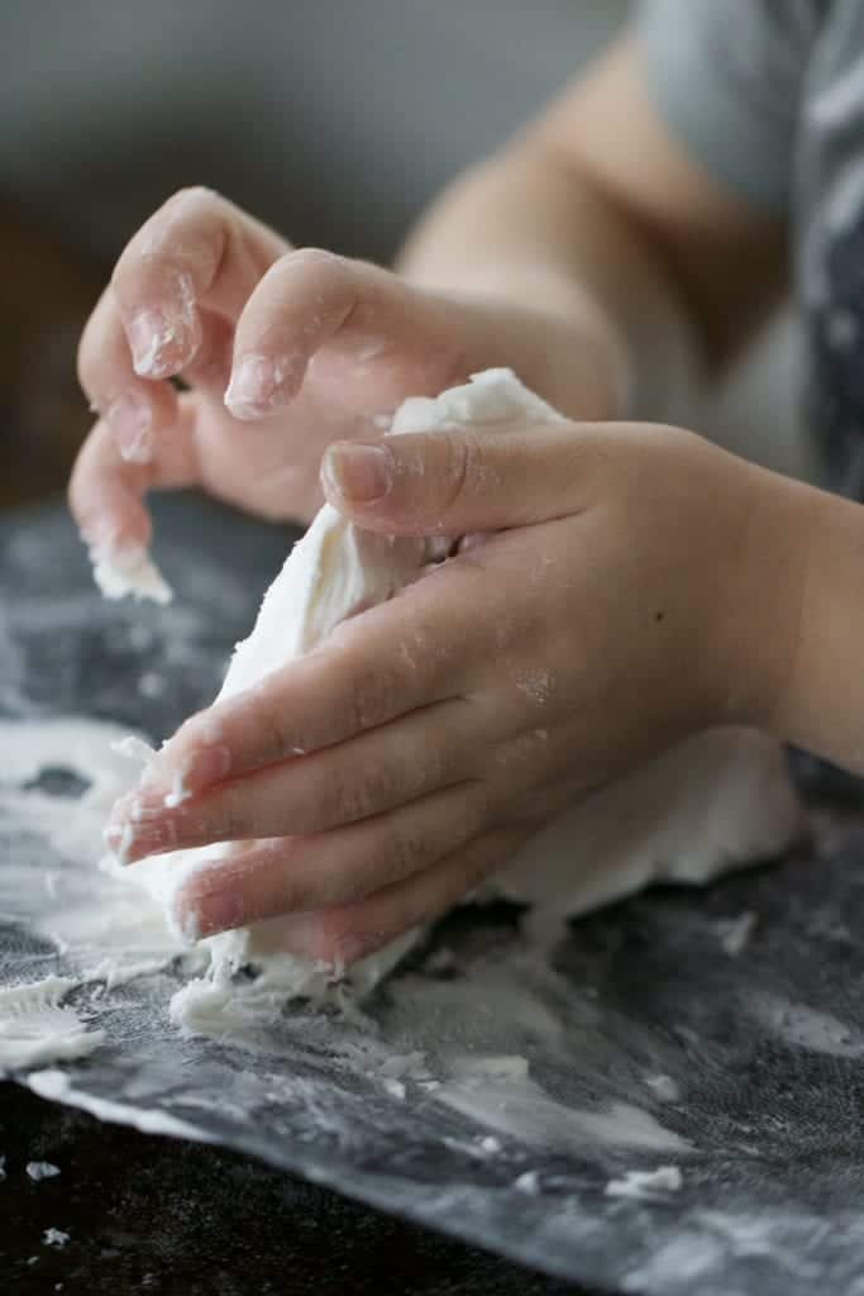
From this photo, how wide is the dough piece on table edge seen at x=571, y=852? About 12.9 cm.
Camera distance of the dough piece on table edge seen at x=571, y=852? About 48.5 cm.
